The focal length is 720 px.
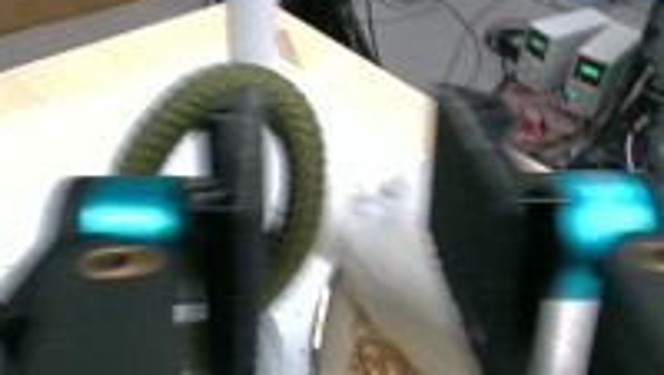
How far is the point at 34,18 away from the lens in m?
1.837

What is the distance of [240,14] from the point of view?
274 mm

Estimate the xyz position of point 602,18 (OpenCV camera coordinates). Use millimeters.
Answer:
(636, -400, 1738)

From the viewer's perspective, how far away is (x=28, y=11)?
1.815 metres

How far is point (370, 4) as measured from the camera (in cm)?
210.9

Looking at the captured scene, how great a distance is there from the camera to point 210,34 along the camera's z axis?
1.877ft

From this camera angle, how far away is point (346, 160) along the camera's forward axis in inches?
17.27

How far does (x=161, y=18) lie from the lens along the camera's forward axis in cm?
191.2

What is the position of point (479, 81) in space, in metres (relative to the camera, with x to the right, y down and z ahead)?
(0.366, -0.265, 1.825)

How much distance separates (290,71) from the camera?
1.701ft

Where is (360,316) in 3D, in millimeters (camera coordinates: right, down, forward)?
(10, 45, 252)

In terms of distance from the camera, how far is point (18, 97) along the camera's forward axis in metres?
0.494
